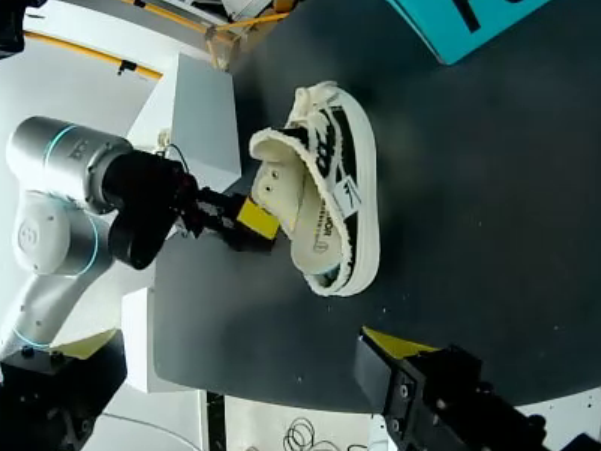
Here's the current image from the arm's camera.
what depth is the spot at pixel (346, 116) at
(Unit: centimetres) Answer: 34.6
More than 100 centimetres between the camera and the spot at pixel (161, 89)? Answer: No.
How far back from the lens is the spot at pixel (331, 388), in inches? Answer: 13.0
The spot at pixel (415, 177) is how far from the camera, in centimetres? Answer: 31.3
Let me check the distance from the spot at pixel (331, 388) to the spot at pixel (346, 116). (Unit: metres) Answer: 0.311
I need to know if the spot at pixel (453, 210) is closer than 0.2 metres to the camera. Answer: No.
